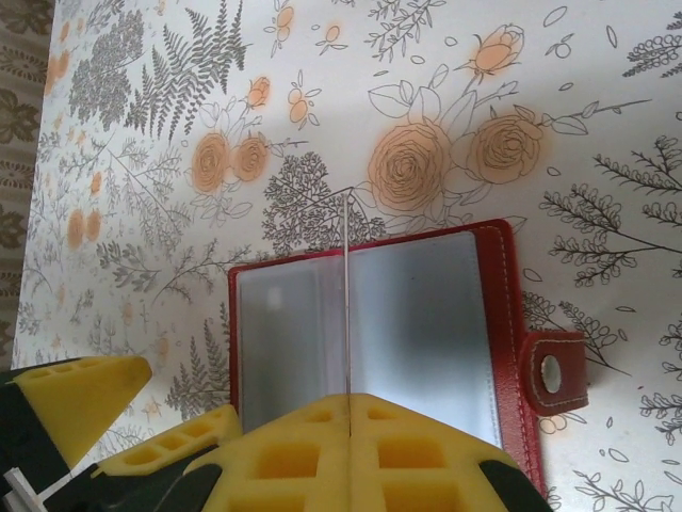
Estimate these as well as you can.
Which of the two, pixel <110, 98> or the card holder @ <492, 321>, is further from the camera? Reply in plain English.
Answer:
Of pixel <110, 98> and the card holder @ <492, 321>, the one sitting further away is pixel <110, 98>.
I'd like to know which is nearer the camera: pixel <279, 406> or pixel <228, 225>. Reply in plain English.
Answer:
The nearer to the camera, of pixel <279, 406> and pixel <228, 225>, is pixel <279, 406>.
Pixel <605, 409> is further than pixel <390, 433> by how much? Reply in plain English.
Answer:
Pixel <605, 409> is farther from the camera than pixel <390, 433> by 5.8 cm.
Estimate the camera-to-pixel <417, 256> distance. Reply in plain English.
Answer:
The range from the camera to pixel <417, 256> is 17.4 cm.
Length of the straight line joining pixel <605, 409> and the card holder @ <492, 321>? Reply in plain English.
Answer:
The distance from pixel <605, 409> to the card holder @ <492, 321> is 4.3 cm.
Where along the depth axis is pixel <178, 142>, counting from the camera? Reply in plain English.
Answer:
Pixel <178, 142> sits 29.5 cm from the camera.
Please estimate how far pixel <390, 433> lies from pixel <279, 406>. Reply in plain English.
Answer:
The distance of pixel <390, 433> from pixel <279, 406> is about 15.1 cm.
